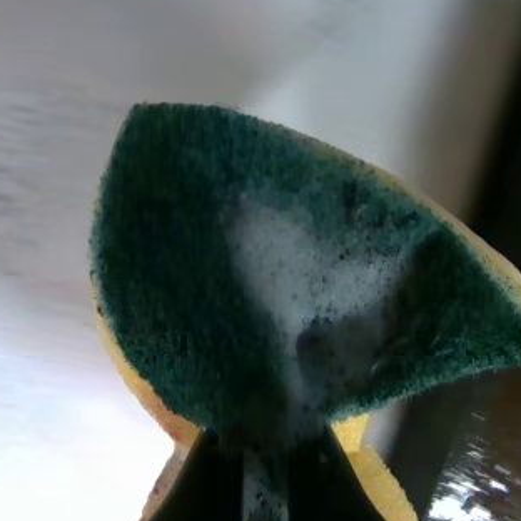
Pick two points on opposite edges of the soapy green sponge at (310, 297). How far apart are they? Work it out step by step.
True size ≈ 4.5 cm
Endpoints: (253, 443), (364, 164)
Size in pixels = √((364 - 253)² + (443 - 164)²) = 300 px
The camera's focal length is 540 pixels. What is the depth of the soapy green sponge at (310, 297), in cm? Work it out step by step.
Distance = focal length × true size / size in pixels = 540 × 4.5 / 300 = 8.1 cm
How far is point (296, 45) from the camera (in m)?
0.140
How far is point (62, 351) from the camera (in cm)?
15.1
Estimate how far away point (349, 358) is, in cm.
8.1
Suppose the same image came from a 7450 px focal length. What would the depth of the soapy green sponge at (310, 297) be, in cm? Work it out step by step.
Distance = focal length × true size / size in pixels = 7450 × 4.5 / 300 = 111.8 cm
